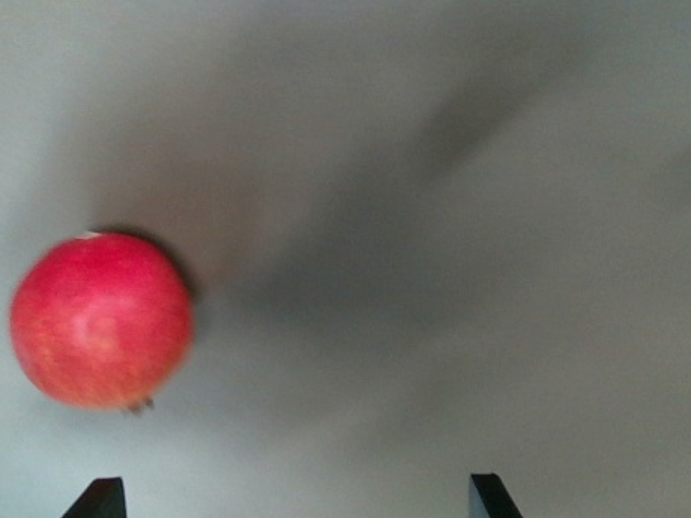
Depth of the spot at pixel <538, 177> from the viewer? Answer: Roughly 0.21 metres.
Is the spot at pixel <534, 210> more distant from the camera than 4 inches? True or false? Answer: True.
